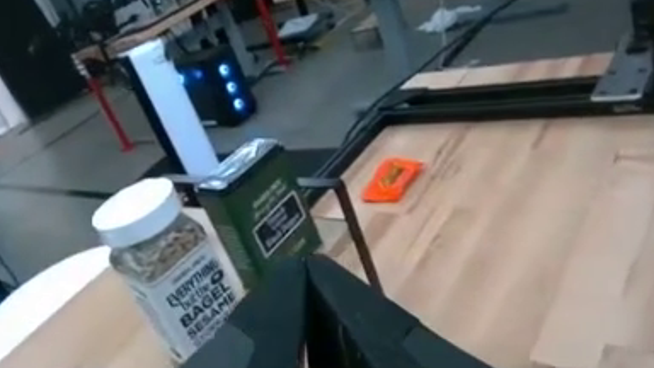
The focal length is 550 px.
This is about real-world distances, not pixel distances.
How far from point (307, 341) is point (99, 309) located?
0.355m

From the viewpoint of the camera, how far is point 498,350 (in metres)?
0.446

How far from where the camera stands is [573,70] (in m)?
0.817

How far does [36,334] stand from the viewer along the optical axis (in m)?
0.391

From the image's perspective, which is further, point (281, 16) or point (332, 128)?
point (281, 16)

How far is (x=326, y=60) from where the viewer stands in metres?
4.226

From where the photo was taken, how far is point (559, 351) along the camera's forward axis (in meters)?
0.429

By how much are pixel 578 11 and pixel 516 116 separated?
9.408 ft

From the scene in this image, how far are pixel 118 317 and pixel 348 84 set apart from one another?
3315 mm

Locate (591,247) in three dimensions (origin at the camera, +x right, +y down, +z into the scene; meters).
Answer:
(0.228, 0.056, 0.510)

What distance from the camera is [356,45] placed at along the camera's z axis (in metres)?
4.228

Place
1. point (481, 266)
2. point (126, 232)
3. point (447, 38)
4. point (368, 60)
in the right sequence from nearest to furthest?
point (126, 232) < point (481, 266) < point (447, 38) < point (368, 60)

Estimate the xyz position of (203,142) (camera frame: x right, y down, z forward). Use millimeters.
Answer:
(-460, -155, 2007)

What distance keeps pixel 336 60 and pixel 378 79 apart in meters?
0.712

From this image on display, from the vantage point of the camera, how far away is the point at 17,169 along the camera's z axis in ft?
14.250

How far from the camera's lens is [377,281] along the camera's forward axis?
1.340 feet

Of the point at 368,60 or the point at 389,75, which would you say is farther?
the point at 368,60

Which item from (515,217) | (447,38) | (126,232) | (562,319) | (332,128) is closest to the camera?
(126,232)

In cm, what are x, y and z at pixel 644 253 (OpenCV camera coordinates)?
(26.0, 5.7, 48.9)

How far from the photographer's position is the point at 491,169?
0.670 m

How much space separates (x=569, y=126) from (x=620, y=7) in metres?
2.823

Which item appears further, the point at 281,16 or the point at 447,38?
the point at 281,16

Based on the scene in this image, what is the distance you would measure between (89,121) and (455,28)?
3.229 meters
